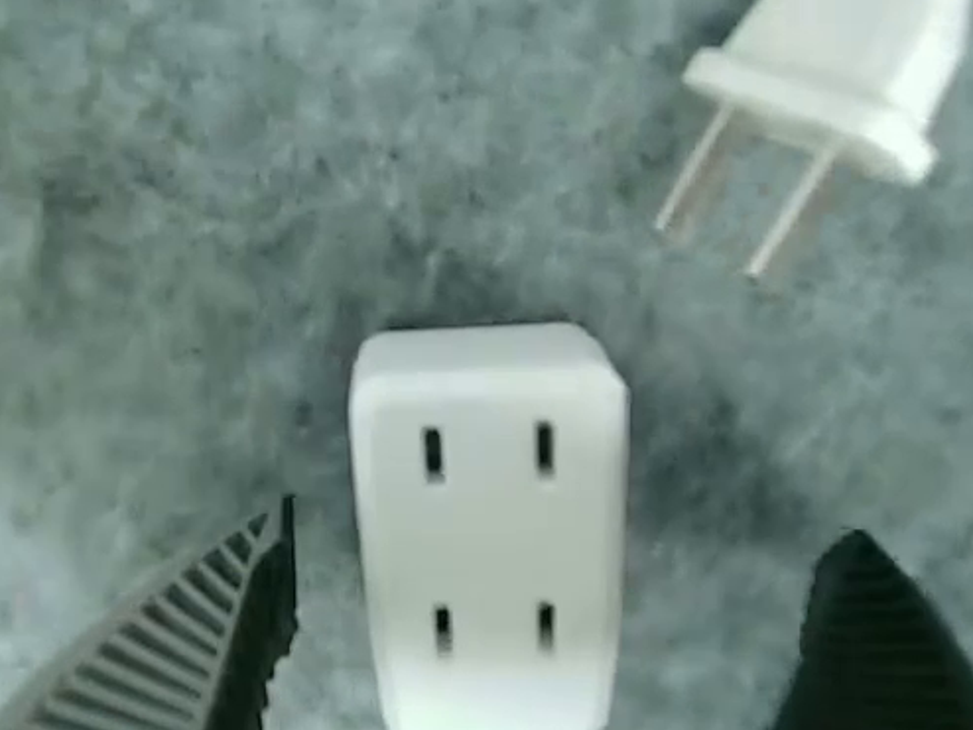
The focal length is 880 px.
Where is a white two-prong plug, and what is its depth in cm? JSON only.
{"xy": [853, 60], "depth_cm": 8.8}
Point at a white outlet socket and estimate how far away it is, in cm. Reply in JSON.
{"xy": [489, 530], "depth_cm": 10.3}
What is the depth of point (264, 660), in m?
0.10
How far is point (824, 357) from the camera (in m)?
0.12
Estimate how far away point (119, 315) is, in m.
0.12
